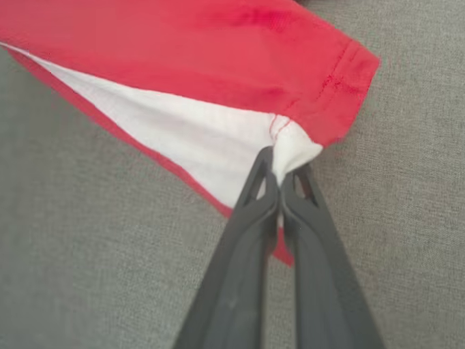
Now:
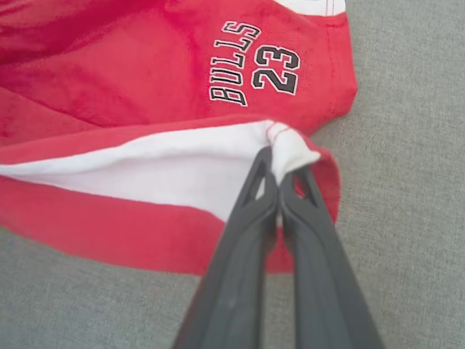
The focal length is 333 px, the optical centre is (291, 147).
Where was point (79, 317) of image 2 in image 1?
[133, 304]
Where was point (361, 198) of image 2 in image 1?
[425, 168]
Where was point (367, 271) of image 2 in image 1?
[439, 248]
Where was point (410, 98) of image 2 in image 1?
out of view
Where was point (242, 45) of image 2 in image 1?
moved
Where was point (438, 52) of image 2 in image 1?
out of view
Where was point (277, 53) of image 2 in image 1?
moved
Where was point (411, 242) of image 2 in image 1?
out of view
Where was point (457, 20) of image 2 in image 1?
out of view
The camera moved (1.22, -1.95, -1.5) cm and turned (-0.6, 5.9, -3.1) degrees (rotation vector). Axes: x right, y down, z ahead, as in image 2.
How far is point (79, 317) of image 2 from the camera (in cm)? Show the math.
Same point in image 1: (133, 304)
Lens distortion: too large to triangulate
Depth ≈ 20.1 cm
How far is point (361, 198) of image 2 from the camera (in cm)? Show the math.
Same point in image 1: (425, 168)
Lens distortion: small
With the camera's turn undone = (425, 168) rotated by (0.6, -5.9, 3.1) degrees = (385, 170)
Shift in y = 170 - 198 = -28 px
Pixels from centre = 170 - 147 = 23 px
Depth = (focal length × move down - pixels from centre × move ahead) / shift = (333 × (-1.95) - 23 × (-1.5)) / (-28) = (-649.35 - (-34.5)) / (-28) = -614.85 / (-28) = 22.0 cm
